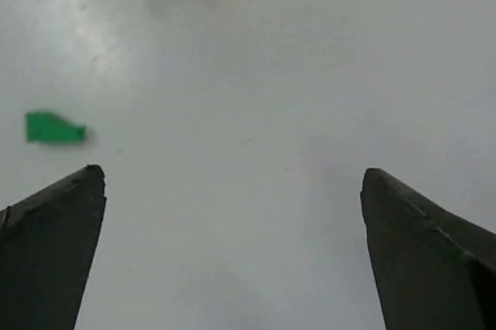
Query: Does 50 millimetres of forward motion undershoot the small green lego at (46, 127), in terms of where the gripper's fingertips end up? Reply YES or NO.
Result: YES
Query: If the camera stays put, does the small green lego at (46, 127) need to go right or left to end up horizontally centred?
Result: Right
